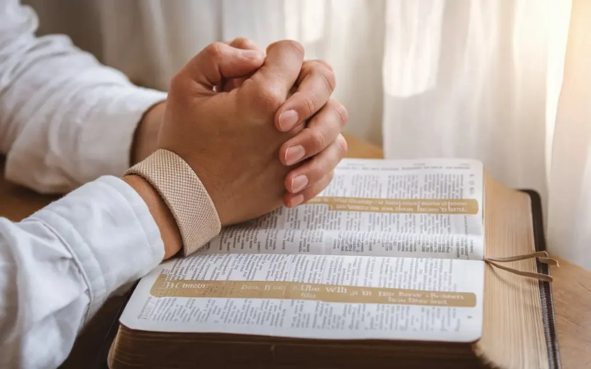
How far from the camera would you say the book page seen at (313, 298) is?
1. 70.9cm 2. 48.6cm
2.
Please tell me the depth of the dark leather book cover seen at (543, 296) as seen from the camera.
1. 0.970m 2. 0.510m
2.
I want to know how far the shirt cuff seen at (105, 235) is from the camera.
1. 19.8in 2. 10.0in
1.
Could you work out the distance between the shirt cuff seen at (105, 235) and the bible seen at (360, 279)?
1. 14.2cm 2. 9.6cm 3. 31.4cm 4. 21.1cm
1.
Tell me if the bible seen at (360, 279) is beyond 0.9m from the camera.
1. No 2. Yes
1.
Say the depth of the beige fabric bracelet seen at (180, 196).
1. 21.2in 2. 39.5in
1.
